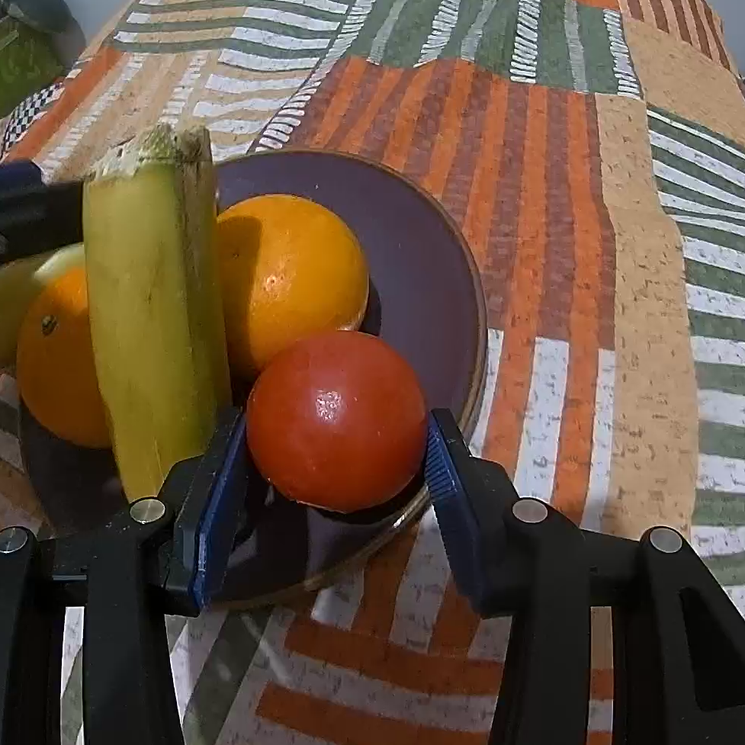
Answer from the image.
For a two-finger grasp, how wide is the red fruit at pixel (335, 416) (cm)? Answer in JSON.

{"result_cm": 4.1}

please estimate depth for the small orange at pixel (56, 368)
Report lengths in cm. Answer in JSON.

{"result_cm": 13.3}

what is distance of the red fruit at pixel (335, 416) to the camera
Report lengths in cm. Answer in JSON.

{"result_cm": 9.5}

